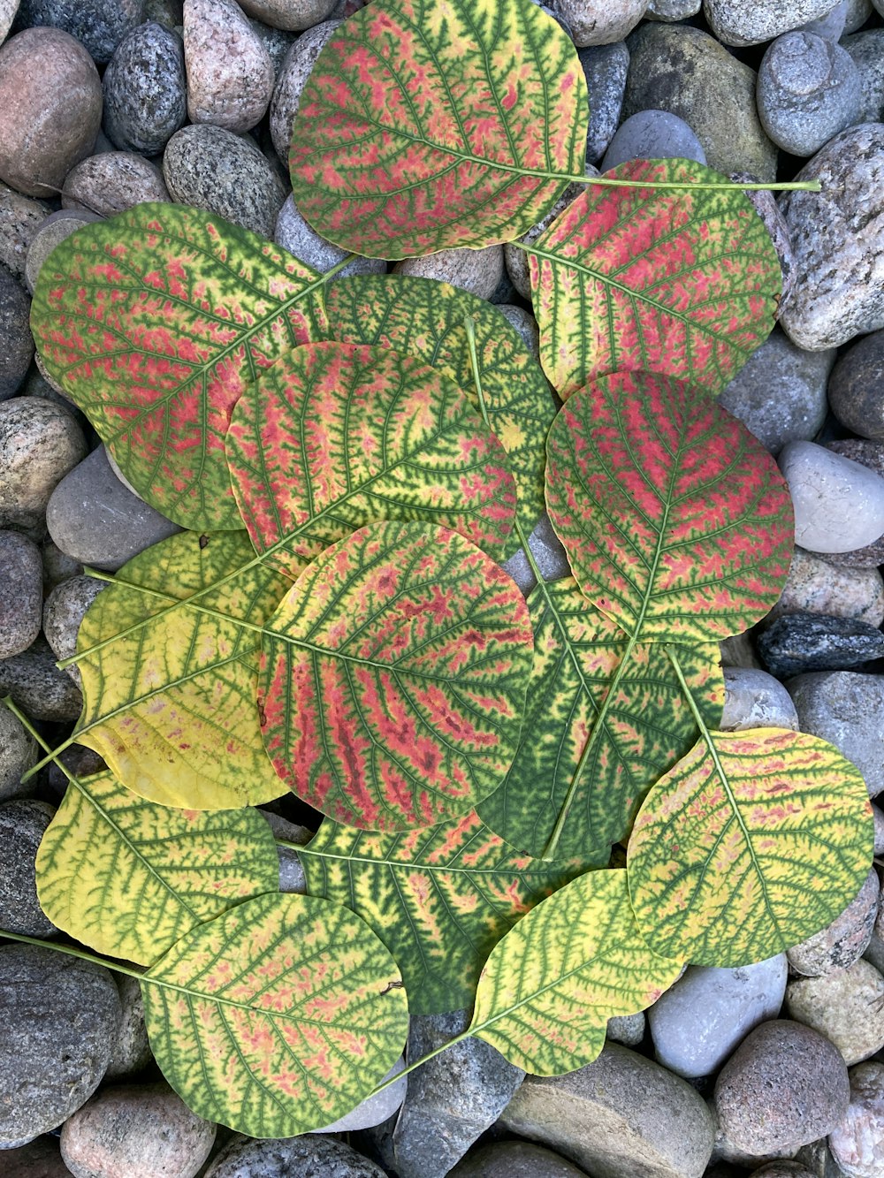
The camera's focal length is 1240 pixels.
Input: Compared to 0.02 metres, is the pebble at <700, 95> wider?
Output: yes
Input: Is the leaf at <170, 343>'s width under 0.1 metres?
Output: yes
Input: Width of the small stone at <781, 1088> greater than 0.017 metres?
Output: yes
